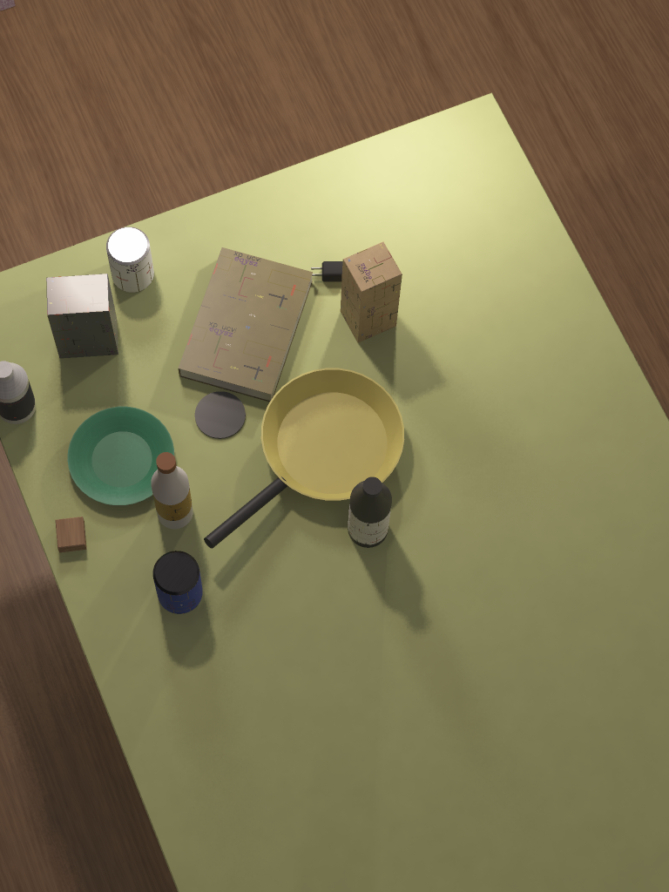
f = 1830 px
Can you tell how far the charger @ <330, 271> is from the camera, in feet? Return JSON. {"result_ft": 10.5}
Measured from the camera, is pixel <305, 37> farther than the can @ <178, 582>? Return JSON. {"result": true}
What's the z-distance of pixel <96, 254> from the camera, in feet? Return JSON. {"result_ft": 10.6}
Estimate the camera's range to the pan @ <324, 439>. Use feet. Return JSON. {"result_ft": 10.2}
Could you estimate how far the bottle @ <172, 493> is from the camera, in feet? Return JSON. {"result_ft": 9.5}
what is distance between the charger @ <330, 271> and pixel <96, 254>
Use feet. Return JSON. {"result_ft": 1.4}
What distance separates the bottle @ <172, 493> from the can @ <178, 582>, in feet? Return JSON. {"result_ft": 0.5}
